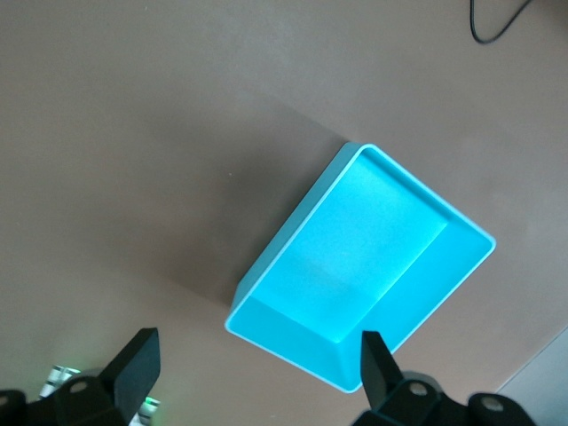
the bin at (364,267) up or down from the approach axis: down
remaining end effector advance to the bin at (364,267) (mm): 403
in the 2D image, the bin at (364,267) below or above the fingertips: above
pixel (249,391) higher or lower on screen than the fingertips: lower
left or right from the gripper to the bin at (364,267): right
